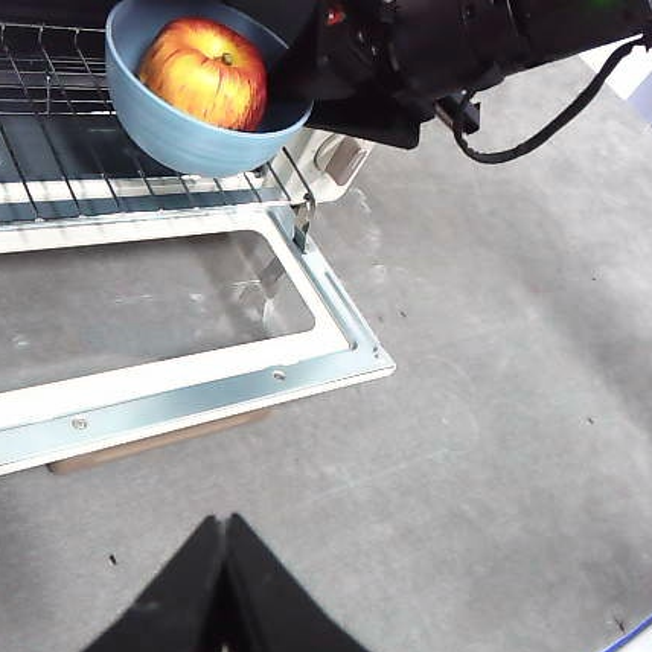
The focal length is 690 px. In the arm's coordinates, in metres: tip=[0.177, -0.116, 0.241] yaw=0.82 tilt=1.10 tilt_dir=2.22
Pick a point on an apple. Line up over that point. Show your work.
Apple: at (206, 72)
Where the gripper would land: below the picture
Offset right in the picture ≈ 0.009 m
Offset up in the picture ≈ 0.295 m
Picture right, in the arm's axes = (cos(yaw), sin(yaw)) = (cos(0.82), sin(0.82)) = (0.682, 0.731)
Picture up, in the arm's axes = (-sin(yaw), cos(yaw)) = (-0.731, 0.682)
Move = offset right · picture right + offset up · picture up = 0.009 · (0.682, 0.731) + 0.295 · (-0.731, 0.682) = (-0.210, 0.208) m
Goal = tip + move = (0.177, -0.116) + (-0.210, 0.208) = (-0.033, 0.092) m
Distance to move = √((-0.210)² + 0.208²) = 0.296 m
Already lined up (within 0.02 m)? 0.296 ≥ 0.02, so no
